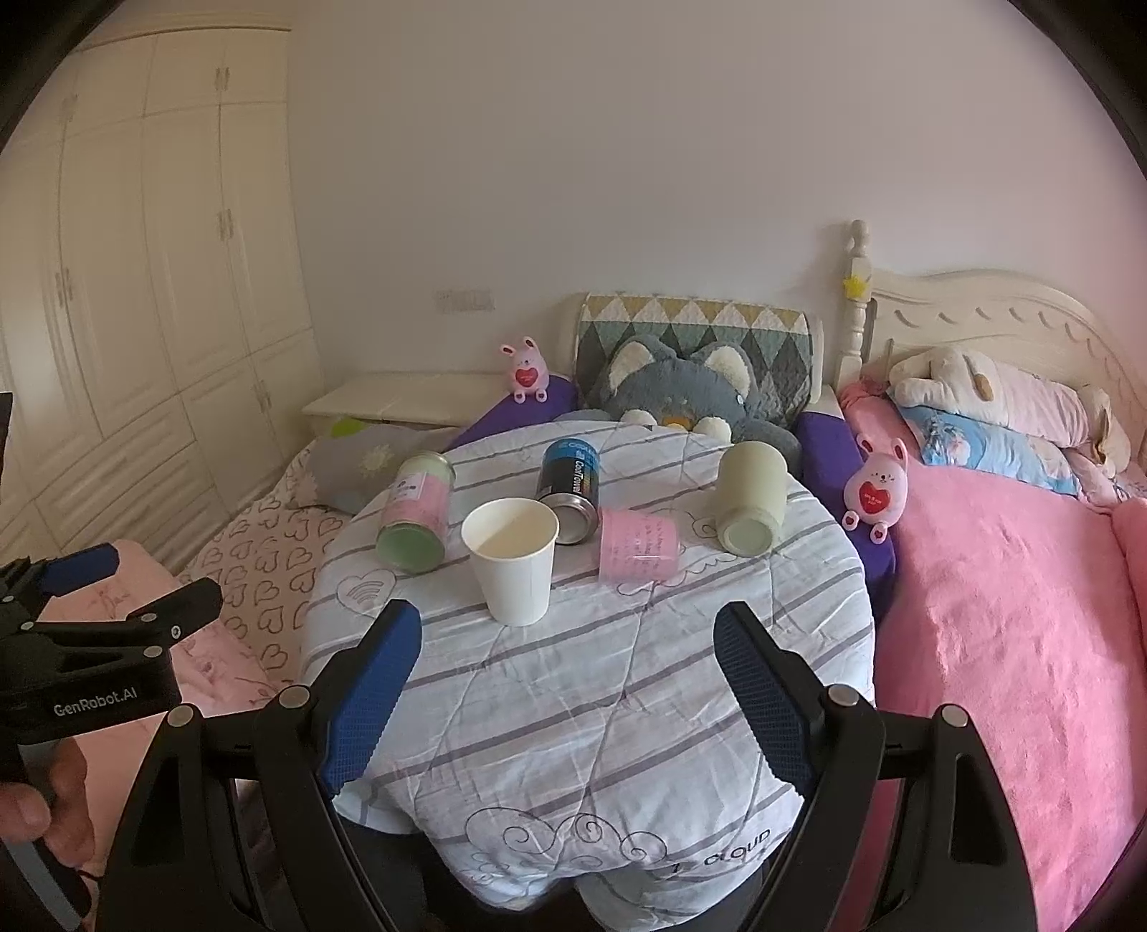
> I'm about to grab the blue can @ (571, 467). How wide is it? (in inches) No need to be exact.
2
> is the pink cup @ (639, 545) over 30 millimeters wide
yes
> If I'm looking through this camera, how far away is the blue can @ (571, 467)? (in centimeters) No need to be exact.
44
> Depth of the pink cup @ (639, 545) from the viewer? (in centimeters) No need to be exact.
35
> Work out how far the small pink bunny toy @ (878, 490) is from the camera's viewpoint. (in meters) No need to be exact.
0.57
